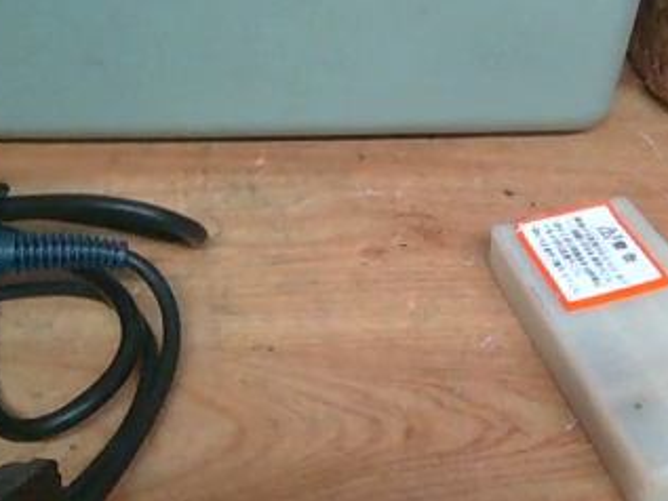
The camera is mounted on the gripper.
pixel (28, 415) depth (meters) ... 0.236
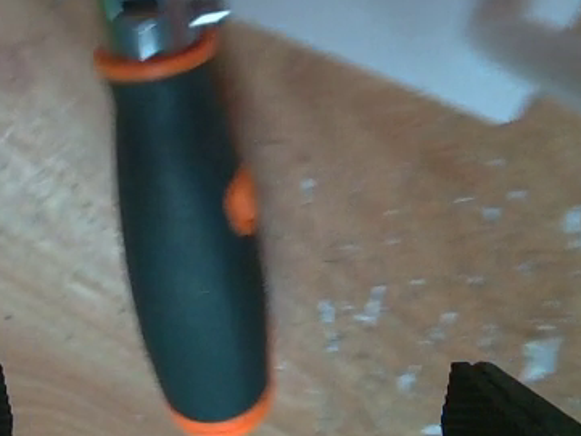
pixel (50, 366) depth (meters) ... 0.194
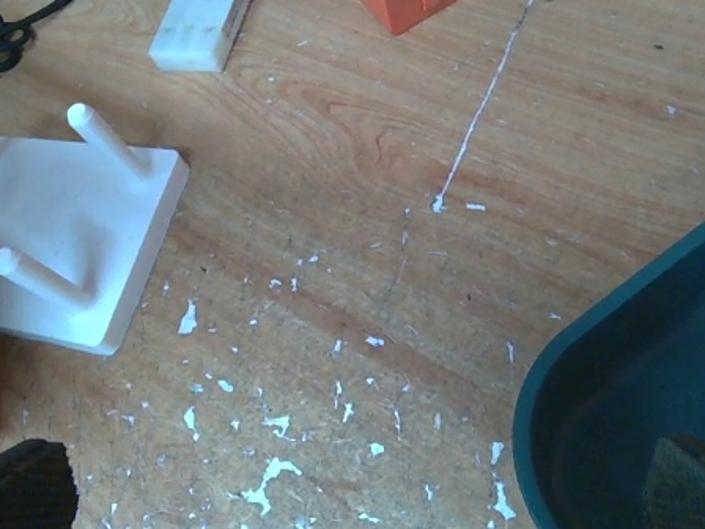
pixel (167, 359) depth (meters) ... 0.313
